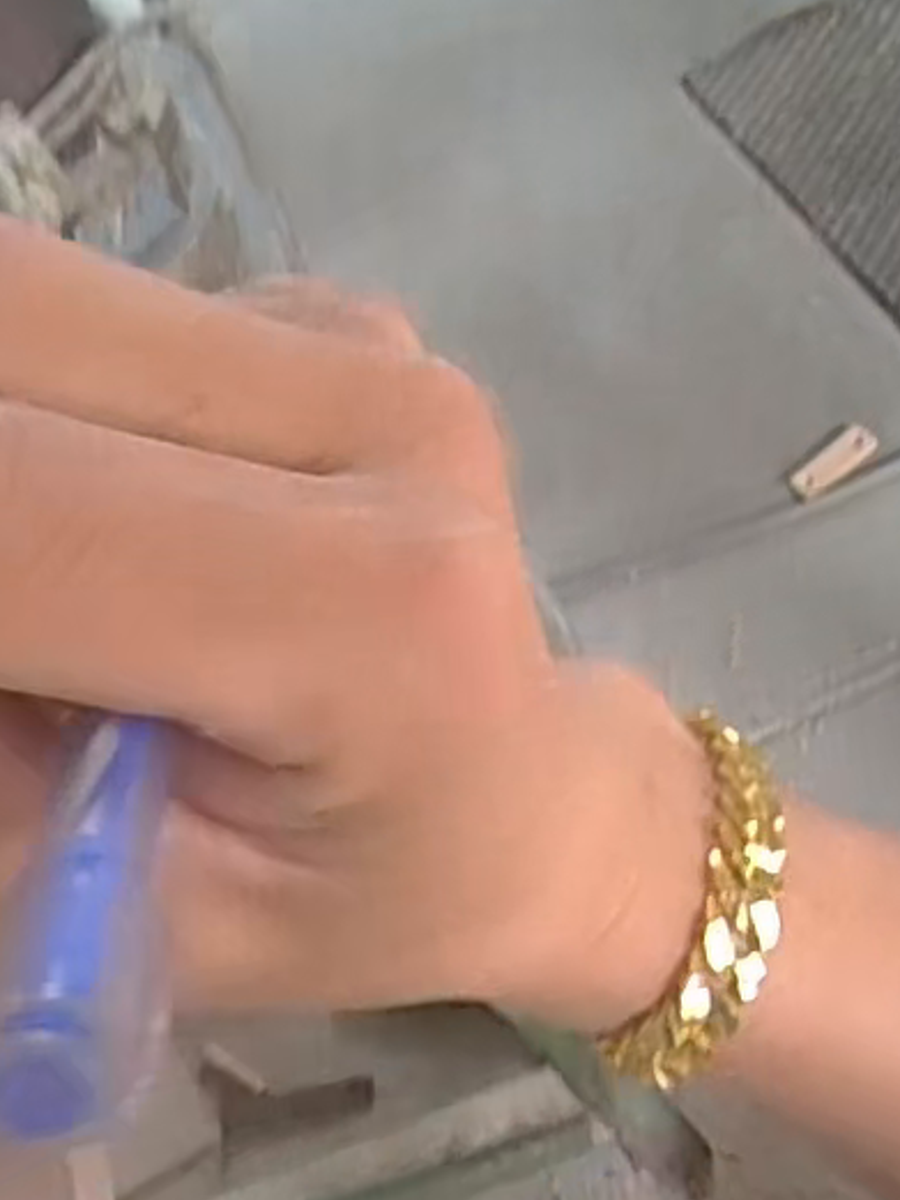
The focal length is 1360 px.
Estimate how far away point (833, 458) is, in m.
1.136
